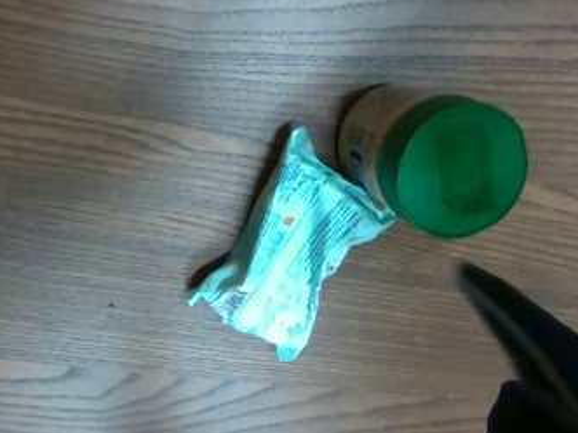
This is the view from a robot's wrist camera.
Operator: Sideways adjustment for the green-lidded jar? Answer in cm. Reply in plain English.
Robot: Roughly 9.7 cm to the right.
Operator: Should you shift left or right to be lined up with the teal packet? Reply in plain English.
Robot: Right for the teal packet.
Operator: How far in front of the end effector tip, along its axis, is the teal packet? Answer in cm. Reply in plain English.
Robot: About 20.6 cm along the axis.
